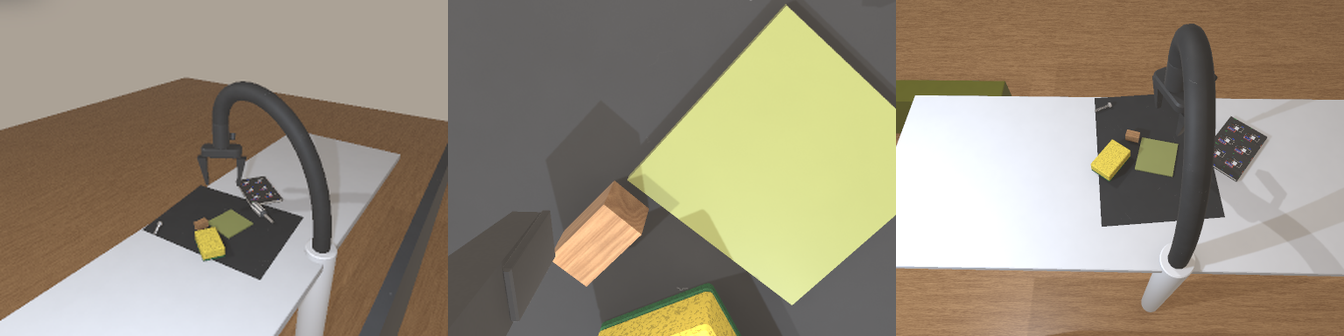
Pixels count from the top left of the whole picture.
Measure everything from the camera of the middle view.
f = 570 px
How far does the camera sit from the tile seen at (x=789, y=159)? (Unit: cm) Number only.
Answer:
26.2
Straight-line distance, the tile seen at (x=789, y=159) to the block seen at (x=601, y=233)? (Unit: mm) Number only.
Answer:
93
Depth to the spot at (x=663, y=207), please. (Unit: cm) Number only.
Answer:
28.5
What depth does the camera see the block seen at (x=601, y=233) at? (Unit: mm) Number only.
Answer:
266
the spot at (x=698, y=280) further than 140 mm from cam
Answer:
yep
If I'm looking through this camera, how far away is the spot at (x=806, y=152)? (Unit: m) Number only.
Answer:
0.260
